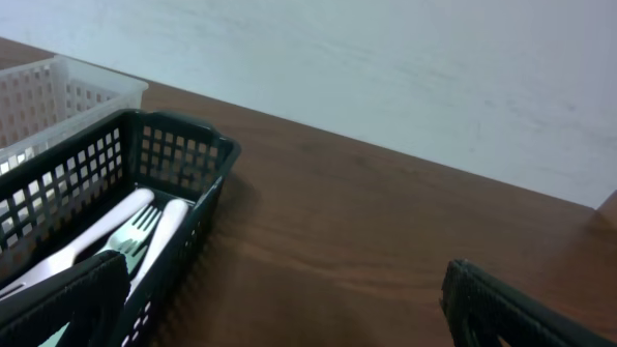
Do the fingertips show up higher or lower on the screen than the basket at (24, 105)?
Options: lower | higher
lower
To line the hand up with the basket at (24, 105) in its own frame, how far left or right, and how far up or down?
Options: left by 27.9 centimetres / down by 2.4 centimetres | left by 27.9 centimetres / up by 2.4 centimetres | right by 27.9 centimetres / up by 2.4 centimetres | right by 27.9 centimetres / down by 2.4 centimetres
left by 27.9 centimetres / down by 2.4 centimetres
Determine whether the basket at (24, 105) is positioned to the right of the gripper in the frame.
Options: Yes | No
No
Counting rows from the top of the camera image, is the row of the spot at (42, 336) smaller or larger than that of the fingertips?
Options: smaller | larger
larger
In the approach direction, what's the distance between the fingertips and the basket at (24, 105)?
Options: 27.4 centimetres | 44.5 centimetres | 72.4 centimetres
27.4 centimetres
